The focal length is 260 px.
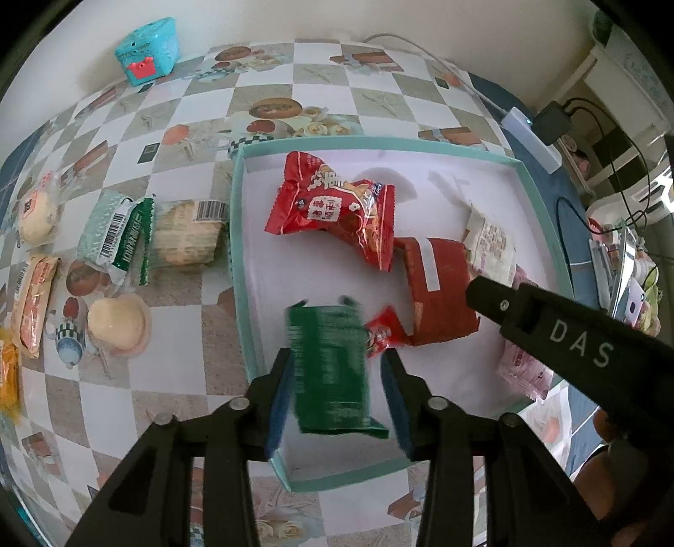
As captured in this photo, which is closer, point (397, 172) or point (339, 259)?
point (339, 259)

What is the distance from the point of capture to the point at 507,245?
0.616 ft

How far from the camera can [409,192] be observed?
0.204 meters

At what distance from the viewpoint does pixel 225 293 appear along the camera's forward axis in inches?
6.47

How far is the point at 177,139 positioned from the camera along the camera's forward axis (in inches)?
7.33

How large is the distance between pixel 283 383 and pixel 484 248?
179 mm

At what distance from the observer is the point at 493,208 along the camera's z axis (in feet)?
0.718

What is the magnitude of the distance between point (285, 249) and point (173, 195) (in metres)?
0.112

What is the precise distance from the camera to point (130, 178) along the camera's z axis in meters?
0.170

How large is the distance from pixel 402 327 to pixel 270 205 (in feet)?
0.421

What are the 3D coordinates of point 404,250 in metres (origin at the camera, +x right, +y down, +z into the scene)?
(0.044, -0.025, 0.161)

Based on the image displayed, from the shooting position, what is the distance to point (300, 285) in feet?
0.561

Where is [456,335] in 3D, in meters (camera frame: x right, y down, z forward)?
(0.078, 0.030, 0.154)

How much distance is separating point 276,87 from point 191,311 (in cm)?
25.0

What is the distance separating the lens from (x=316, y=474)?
0.472ft

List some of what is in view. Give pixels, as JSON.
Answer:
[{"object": "green packet", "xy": [333, 370]}]

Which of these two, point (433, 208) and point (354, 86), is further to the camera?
point (354, 86)

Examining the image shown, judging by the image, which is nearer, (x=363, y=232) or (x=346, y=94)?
(x=363, y=232)
